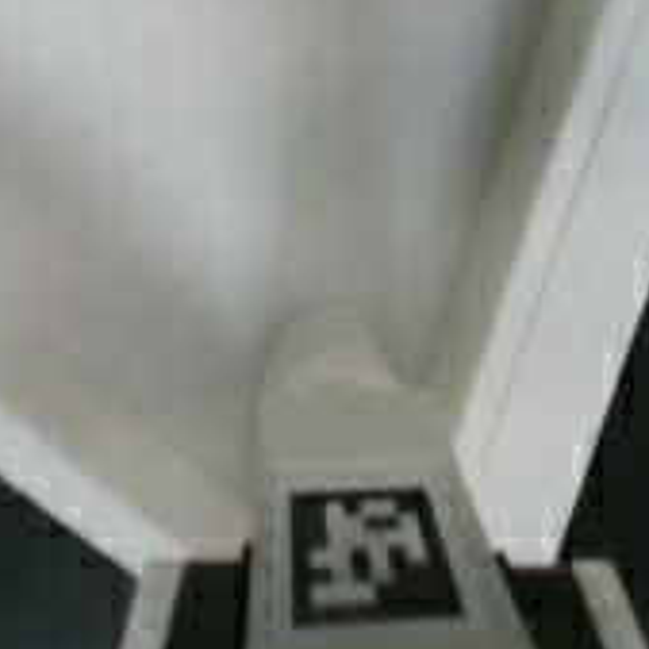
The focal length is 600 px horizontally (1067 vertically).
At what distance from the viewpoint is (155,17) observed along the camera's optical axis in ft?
0.430

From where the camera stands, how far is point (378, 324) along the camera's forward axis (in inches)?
5.75

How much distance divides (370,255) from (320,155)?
18 mm

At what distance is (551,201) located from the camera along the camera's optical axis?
0.121 m

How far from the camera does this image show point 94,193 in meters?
0.134

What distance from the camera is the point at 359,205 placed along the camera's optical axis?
0.465 ft

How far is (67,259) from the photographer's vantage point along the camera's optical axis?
13.6 centimetres

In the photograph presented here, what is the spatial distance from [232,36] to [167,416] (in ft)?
0.169

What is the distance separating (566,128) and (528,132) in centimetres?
1.1

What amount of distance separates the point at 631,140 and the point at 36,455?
12.0cm

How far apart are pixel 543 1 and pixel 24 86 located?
0.116 m

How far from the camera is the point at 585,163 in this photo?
12.1 centimetres

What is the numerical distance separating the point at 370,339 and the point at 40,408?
7.1 cm

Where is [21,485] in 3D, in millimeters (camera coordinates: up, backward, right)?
(-17, -114, -56)

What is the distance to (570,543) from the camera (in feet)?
0.527

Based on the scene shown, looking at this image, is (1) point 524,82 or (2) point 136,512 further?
(1) point 524,82

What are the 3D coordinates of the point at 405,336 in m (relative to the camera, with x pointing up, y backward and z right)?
(-0.002, -0.147, 0.020)

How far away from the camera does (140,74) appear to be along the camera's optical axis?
0.434 feet

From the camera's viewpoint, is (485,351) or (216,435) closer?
(485,351)

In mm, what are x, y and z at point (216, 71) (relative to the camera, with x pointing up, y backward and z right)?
(32, -134, -24)

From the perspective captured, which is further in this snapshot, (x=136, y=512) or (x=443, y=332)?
(x=443, y=332)
